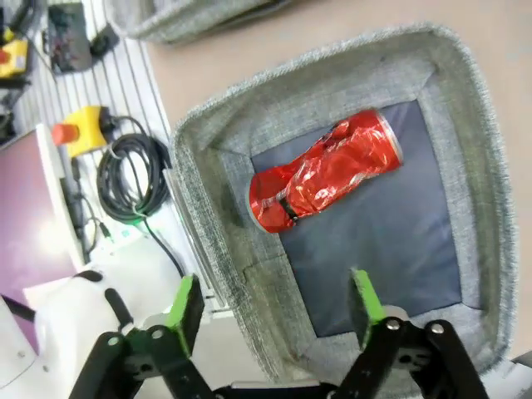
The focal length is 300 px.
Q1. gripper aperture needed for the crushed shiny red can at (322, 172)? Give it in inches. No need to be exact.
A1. 2 in

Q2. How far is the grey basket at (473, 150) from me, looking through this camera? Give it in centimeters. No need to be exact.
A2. 20 cm

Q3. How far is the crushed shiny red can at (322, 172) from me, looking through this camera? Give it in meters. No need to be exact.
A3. 0.23 m

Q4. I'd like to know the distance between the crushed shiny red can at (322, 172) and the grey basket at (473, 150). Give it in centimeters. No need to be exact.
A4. 13 cm

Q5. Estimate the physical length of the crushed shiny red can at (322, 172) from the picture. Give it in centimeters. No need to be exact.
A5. 13 cm

